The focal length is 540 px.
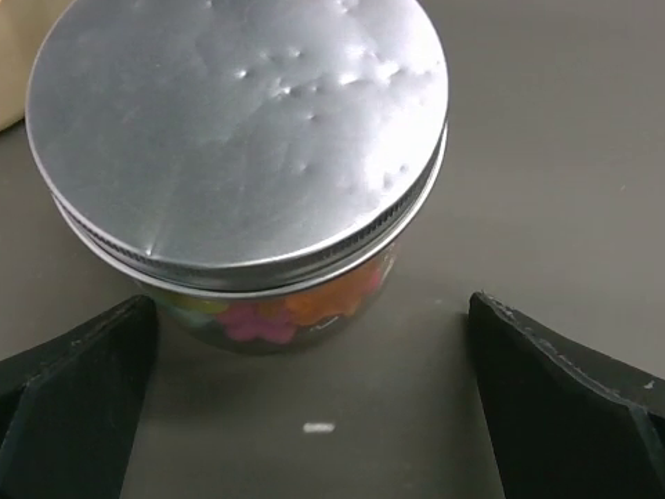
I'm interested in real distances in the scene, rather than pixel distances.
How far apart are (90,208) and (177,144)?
0.019m

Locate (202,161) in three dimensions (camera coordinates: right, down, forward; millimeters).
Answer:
(-23, -16, 94)

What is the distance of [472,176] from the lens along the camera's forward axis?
0.559ft

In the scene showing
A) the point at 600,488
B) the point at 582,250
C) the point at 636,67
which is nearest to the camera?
the point at 600,488

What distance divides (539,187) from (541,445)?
9.0 centimetres

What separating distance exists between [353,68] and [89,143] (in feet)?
0.166

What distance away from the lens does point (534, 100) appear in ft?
0.595

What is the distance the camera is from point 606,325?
155 mm

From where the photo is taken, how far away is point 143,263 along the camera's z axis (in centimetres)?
9.2

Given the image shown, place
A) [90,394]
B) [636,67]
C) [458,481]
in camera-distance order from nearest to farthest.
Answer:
[90,394], [458,481], [636,67]

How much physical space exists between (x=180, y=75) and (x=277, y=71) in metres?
0.018

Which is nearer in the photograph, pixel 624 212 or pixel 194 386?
pixel 194 386

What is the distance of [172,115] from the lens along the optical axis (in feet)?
0.319

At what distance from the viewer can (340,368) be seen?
14.8 cm

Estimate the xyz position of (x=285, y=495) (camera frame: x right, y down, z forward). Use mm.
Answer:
(-12, 62, 136)

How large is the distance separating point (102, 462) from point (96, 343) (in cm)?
2.6

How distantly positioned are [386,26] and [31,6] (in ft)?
0.361

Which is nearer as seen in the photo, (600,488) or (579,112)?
(600,488)

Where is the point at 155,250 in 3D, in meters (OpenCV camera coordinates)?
(-0.029, 0.000, 0.088)

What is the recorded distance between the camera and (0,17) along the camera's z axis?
0.139 metres

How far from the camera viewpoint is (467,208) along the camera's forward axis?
0.166 metres

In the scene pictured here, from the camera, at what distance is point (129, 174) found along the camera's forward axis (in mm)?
93

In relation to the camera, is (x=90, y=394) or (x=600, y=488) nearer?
(x=600, y=488)
